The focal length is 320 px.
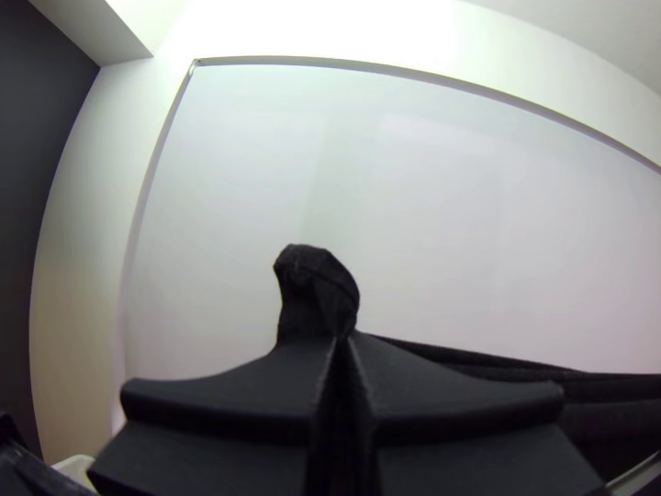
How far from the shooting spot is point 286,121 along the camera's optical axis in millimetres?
786

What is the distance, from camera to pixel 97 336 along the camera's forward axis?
0.776 meters

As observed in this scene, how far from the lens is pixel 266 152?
782 millimetres

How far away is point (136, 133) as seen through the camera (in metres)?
0.847

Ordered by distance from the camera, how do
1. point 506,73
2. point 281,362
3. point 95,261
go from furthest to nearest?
point 95,261 > point 506,73 > point 281,362

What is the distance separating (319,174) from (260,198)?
159 millimetres

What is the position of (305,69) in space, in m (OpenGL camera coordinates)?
(-0.075, 0.511, -0.803)

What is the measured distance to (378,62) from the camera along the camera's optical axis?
760 mm

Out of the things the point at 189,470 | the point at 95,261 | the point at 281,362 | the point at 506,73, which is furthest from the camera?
the point at 95,261

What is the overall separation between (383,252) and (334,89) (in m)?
0.456

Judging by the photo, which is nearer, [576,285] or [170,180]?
[576,285]

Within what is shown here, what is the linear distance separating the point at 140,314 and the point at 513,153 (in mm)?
1102

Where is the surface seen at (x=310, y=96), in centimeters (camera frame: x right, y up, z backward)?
(-5.5, 40.8, -78.7)

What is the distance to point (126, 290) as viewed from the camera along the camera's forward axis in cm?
78.4

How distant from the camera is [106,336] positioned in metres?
0.771

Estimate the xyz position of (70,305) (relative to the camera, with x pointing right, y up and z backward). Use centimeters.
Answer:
(-89.9, -19.1, -80.4)

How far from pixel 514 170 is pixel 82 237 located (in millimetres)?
1317

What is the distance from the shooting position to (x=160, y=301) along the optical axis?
0.767 meters

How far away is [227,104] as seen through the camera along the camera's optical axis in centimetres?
82.0

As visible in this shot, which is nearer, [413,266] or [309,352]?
[309,352]

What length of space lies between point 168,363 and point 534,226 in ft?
3.353

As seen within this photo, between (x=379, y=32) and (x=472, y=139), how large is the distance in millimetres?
428
